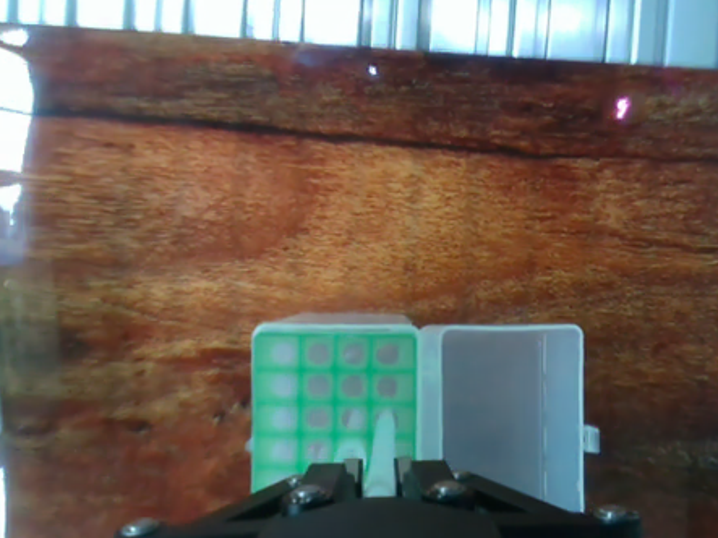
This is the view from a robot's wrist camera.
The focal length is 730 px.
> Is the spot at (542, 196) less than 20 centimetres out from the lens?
no
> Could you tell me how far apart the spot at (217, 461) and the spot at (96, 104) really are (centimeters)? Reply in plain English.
Roughly 25.9 centimetres in a straight line.
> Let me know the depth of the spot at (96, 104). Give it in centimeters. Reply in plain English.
It's 51.3 centimetres away.
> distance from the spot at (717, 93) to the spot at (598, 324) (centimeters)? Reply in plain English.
Just about 17.8 centimetres.
